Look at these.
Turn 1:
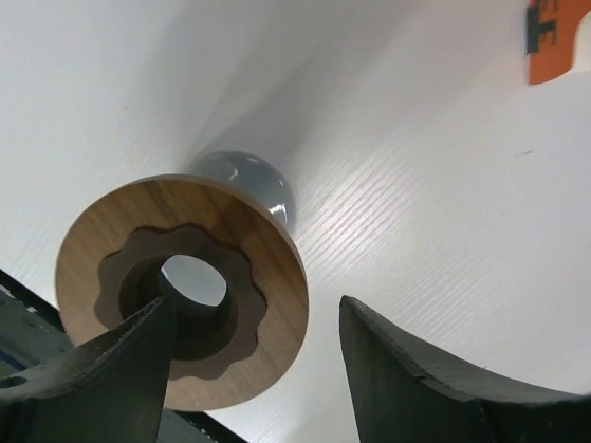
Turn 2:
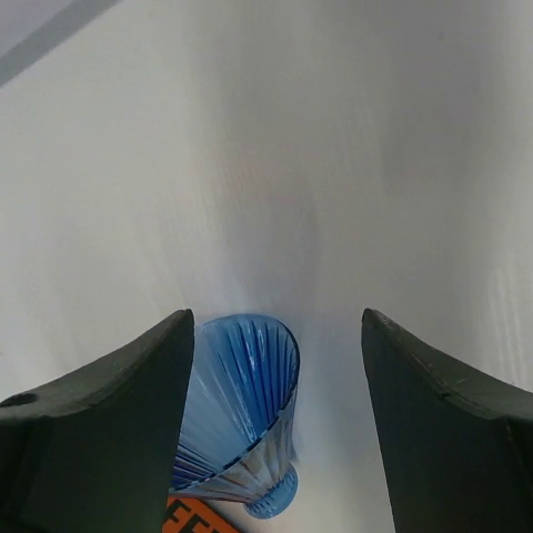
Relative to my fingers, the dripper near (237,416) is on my left.
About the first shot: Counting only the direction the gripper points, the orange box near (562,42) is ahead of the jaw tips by 12.9 centimetres.
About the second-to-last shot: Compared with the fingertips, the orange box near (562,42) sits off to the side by 15.2 centimetres right.
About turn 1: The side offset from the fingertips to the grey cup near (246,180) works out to 0.7 centimetres left.
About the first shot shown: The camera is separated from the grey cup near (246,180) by 27.6 centimetres.
